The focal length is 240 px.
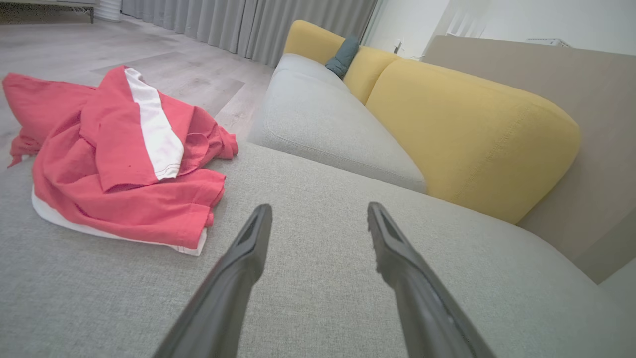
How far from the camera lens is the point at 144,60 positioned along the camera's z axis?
1.776m

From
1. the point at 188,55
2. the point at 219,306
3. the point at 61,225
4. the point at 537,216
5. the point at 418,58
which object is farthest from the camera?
the point at 188,55

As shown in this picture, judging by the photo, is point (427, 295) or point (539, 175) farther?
point (539, 175)

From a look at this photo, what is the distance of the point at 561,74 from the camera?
80.9cm

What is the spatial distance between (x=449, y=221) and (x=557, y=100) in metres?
0.777

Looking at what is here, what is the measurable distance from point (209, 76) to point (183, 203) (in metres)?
2.141

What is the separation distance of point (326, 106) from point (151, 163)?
77.5cm

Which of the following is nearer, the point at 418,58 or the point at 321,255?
the point at 321,255

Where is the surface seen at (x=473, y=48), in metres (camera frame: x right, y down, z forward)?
(0.841, -0.765, 1.275)

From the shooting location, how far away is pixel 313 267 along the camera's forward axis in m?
0.255

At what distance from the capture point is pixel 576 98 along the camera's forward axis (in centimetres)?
74.7

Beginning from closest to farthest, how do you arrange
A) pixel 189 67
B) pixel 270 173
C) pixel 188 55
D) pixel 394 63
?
pixel 270 173 → pixel 394 63 → pixel 189 67 → pixel 188 55

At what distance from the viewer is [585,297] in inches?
16.67

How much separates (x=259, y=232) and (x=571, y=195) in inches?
39.22

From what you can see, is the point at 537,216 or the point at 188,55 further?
the point at 188,55

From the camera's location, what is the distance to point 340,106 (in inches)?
40.74

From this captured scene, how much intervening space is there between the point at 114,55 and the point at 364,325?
7.593 ft

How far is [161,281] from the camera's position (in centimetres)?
19.4

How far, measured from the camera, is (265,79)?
2682 mm

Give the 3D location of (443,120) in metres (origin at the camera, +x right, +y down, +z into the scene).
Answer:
(0.447, -0.248, 0.855)

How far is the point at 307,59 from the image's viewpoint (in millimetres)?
2487

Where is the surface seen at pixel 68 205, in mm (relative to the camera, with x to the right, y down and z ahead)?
(-210, 13, 195)

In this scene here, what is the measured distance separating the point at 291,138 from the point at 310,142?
0.170ft
